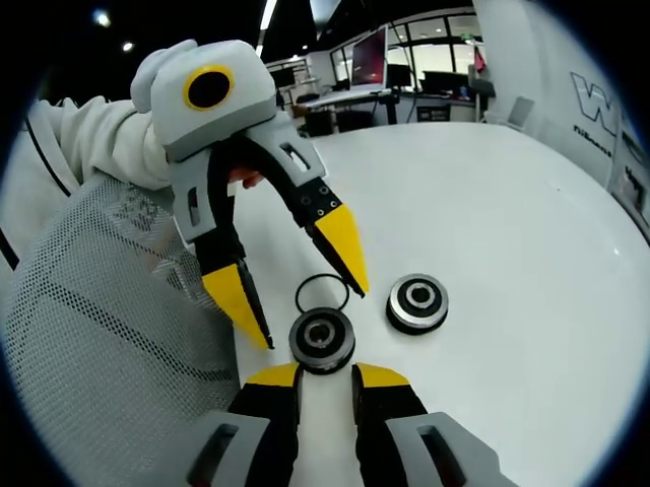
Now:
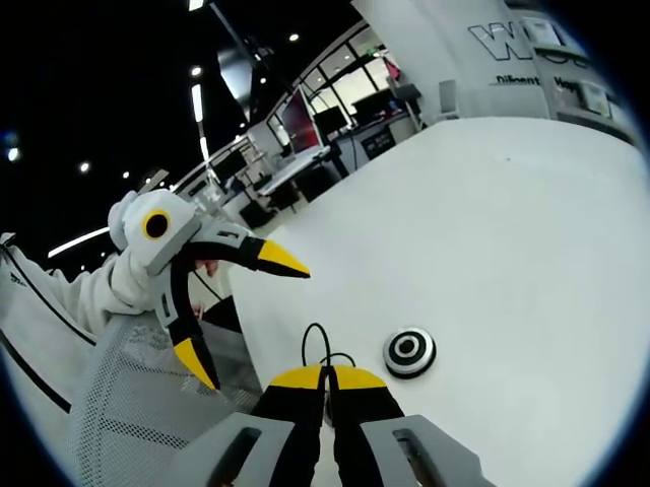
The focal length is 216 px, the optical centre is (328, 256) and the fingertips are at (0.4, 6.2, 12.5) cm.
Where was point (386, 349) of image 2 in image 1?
[395, 289]
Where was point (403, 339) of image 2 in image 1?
[418, 285]
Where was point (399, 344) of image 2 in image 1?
[413, 289]
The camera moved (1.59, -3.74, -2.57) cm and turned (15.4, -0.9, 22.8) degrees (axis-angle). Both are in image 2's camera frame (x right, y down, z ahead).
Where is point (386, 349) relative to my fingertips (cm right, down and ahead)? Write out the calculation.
Match in image 1: (395, 289)
Lens distortion: small
Corrected for the turn = (395, 289) rotated by (-15.4, 0.9, -22.8) degrees = (423, 319)
Parallax in x = 423 - 386 = 37 px
Pixels from centre = 423 - 328 = 95 px
Depth = (focal length × move right - pixels from centre × move ahead) / parallax = (216 × 1.59 - 95 × (-2.57)) / 37 = (343.44 - (-244.15)) / 37 = 587.59 / 37 = 15.9 cm
Right of the camera ≈ 4.7 cm
Down from the camera ≈ 7.6 cm
From the fingertips = (right, down, depth) - fingertips = (4.7, 7.6, 15.9) - (0.4, 6.2, 12.5) = (4.3, 1.4, 3.4) cm
Is that point where the fingertips would close? no
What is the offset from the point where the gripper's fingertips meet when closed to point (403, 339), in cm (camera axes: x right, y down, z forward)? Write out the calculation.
Match in image 1: (418, 285)
Lens distortion: small
Corrected for the turn = (418, 285) rotated by (-15.4, 0.9, -22.8) degrees = (443, 305)
Parallax in x = 443 - 403 = 40 px
Pixels from centre = 443 - 328 = 115 px
Depth = (focal length × move right - pixels from centre × move ahead) / parallax = (216 × 1.59 - 115 × (-2.57)) / 40 = (343.44 - (-295.55)) / 40 = 638.99 / 40 = 16.0 cm
Right of the camera ≈ 6.2 cm
Down from the camera ≈ 6.8 cm
From the fingertips = (right, down, depth) - fingertips = (6.2, 6.8, 16.0) - (0.4, 6.2, 12.5) = (5.8, 0.6, 3.5) cm
Is that point where the fingertips would close? no
